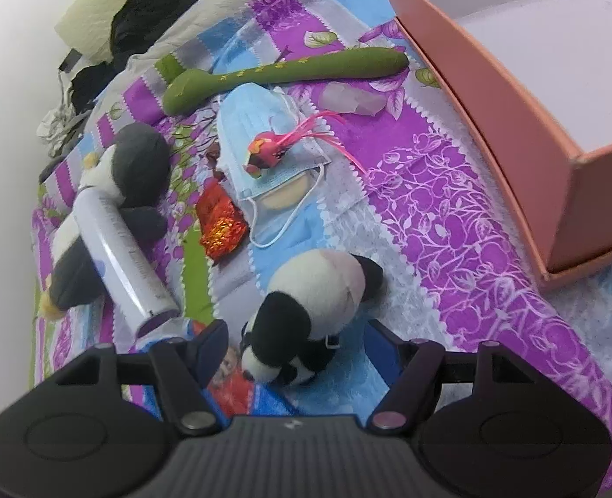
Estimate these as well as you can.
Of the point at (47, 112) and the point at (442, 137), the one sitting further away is the point at (47, 112).
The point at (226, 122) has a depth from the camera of 13.6 inches.
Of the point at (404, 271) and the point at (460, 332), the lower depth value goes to the point at (460, 332).
